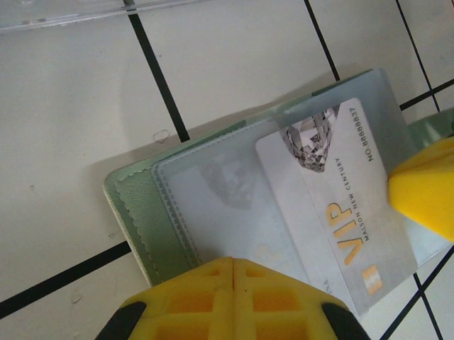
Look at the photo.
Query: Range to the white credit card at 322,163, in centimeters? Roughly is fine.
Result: Maybe 11 centimeters.
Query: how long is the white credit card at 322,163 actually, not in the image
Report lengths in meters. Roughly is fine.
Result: It measures roughly 0.08 meters.
